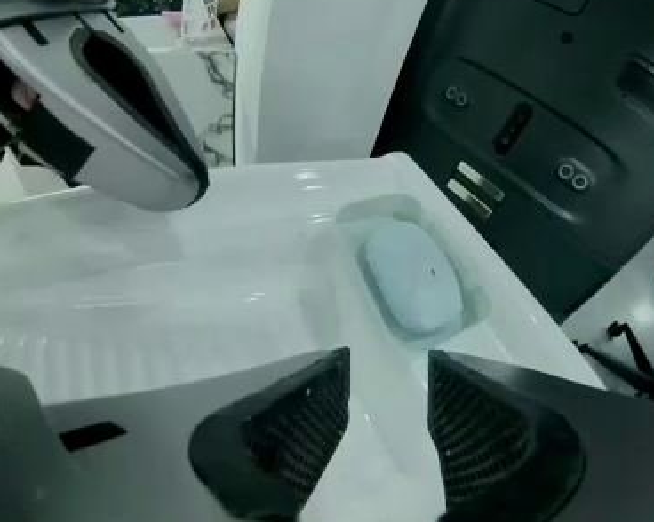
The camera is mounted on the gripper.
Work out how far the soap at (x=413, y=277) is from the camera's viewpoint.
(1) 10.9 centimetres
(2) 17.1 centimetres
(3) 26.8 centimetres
(2) 17.1 centimetres
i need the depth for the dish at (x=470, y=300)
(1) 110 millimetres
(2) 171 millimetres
(2) 171 millimetres
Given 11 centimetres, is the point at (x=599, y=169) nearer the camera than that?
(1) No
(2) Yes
(1) No
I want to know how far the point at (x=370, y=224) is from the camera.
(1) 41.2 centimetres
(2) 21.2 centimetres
(2) 21.2 centimetres
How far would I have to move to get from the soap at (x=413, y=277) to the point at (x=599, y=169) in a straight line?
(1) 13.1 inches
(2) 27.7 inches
(1) 13.1 inches
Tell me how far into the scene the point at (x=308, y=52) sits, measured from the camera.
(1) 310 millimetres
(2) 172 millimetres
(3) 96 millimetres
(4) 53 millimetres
(1) 310 millimetres
